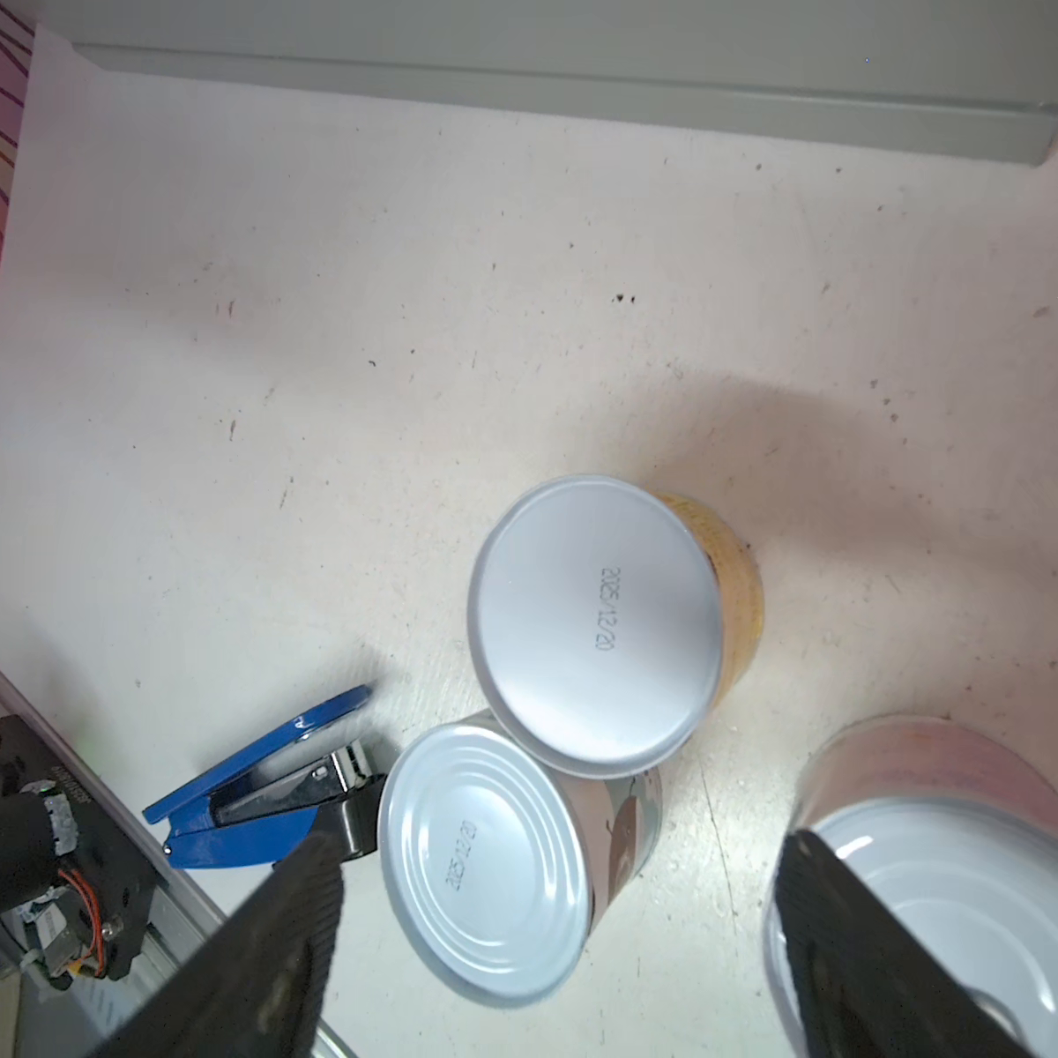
[request] Which is the more distant of the white-lidded can @ (930, 809) and the blue stapler?
[reply] The blue stapler.
[request] What's the small can @ (513, 846)'s width?
[reply] 0.077 meters.
[request] Let me know the depth of the small can @ (513, 846).
[reply] 0.169 meters.
[request] How far is it from the small can @ (513, 846) over to the blue stapler @ (242, 817)?
[reply] 0.181 meters.
